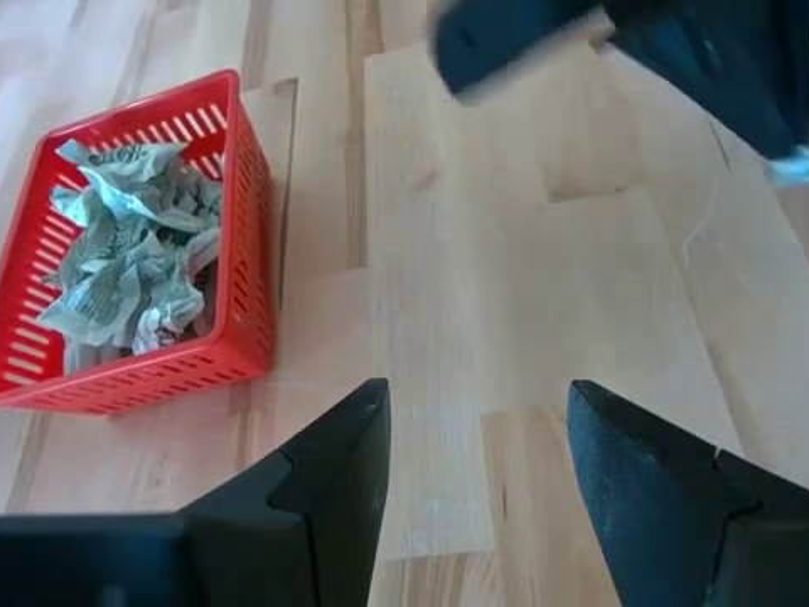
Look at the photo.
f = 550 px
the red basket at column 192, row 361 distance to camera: 202 mm
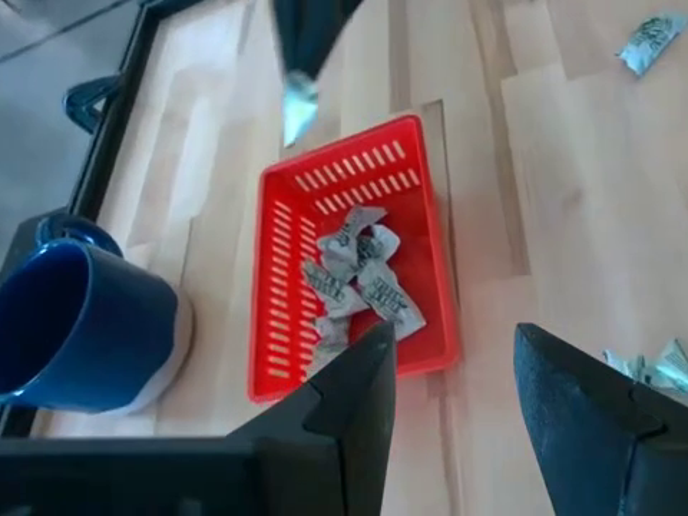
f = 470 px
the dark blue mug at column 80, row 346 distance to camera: 267 mm
